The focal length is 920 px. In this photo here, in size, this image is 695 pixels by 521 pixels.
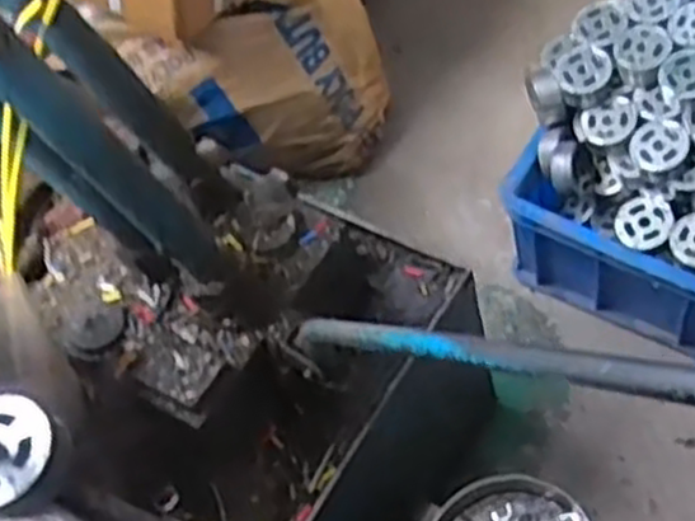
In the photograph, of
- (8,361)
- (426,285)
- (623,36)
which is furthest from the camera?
(623,36)

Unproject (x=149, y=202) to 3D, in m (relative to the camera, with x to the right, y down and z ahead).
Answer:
(-0.099, -0.028, 0.517)

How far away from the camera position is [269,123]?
1.02 metres

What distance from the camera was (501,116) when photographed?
3.564 feet

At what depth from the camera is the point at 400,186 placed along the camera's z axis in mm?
1093

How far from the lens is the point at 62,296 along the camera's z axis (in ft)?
2.08

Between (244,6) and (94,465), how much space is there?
50.7 centimetres

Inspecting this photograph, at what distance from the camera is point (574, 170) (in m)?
0.84

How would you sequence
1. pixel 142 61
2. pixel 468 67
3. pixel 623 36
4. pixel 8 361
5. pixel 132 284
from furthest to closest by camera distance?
pixel 468 67 → pixel 142 61 → pixel 623 36 → pixel 132 284 → pixel 8 361

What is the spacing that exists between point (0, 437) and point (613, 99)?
601mm

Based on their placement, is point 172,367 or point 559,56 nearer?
point 172,367

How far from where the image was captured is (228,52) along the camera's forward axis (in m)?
0.96

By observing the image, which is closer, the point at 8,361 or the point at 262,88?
the point at 8,361

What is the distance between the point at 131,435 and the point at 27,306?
127mm

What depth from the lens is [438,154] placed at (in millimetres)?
1097

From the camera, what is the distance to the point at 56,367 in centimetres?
57.5

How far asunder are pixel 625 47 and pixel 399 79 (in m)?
0.38

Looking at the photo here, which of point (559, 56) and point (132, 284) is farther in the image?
point (559, 56)

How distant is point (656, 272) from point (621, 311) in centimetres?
12.1

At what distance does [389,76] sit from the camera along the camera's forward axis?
3.779 ft

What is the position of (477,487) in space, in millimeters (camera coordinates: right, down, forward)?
(94, 166, 659)

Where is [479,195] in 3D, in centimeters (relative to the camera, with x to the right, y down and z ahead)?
(15.0, -7.4, 104.2)

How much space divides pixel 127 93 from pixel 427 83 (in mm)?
636
